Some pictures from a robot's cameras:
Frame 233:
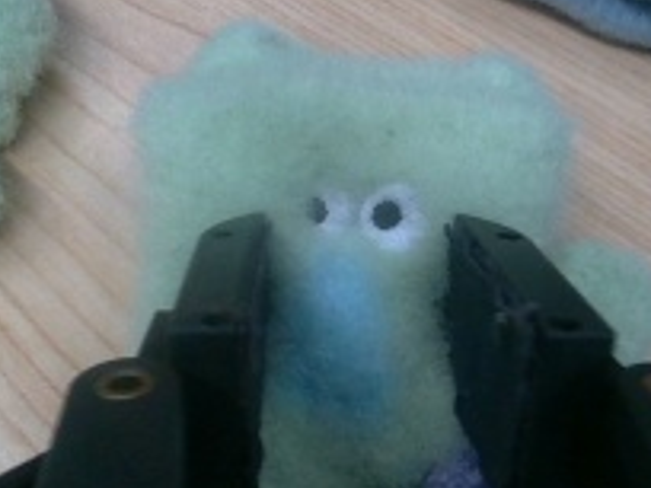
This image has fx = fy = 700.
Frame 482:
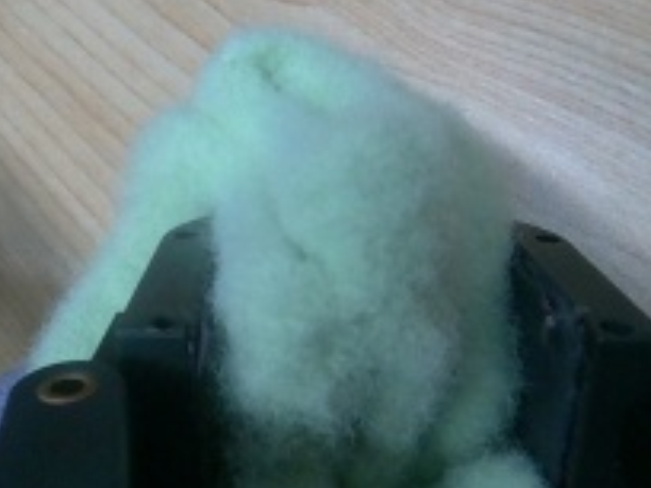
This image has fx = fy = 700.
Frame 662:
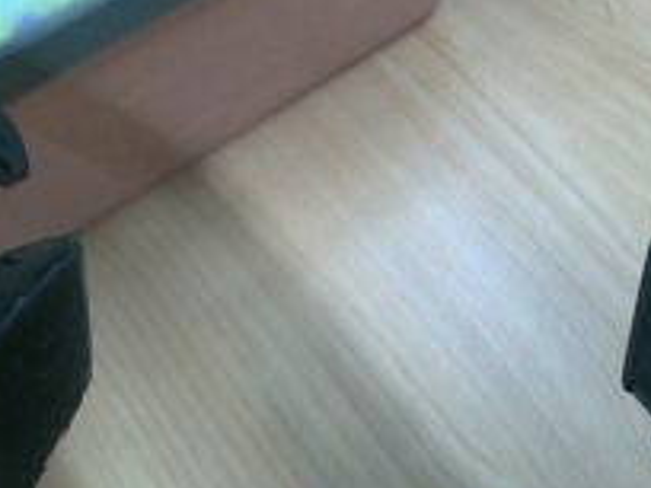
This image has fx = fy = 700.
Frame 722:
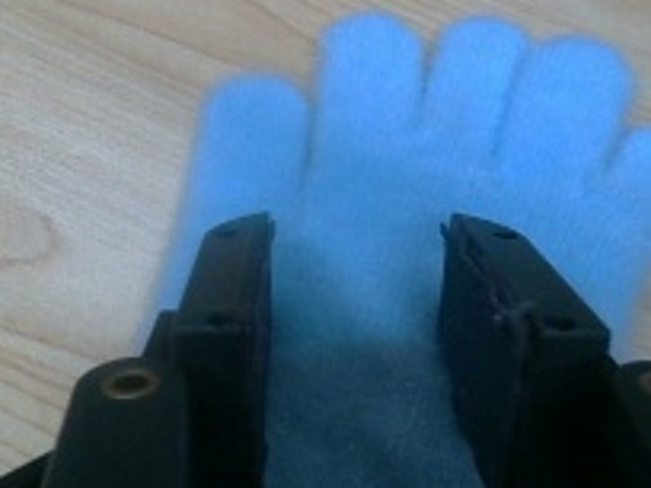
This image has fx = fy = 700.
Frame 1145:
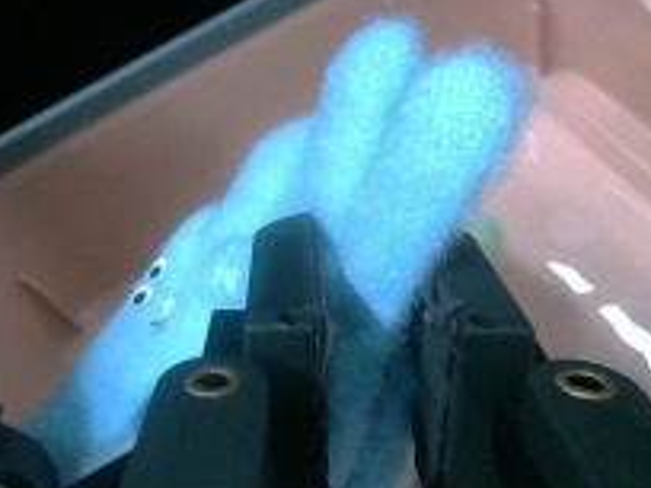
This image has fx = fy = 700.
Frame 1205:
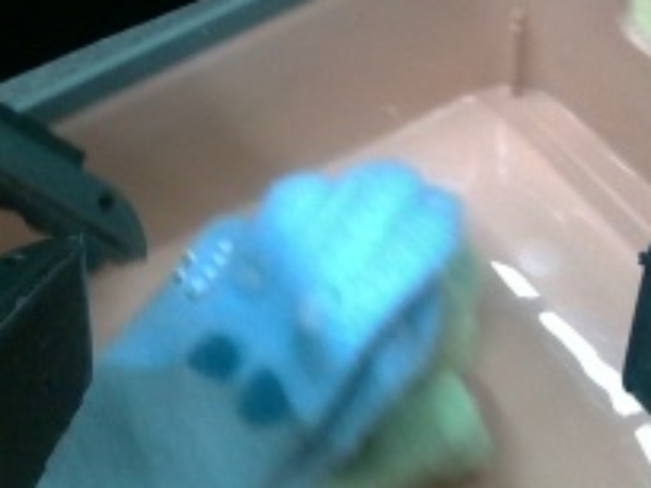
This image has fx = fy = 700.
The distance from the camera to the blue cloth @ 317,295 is one hundred seventy-five millimetres.
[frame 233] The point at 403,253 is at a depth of eighty-nine millimetres.
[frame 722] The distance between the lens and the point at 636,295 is one hundred five millimetres.
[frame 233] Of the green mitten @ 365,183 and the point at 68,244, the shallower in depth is the green mitten @ 365,183.
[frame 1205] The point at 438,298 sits one hundred seventy-three millimetres from the camera.
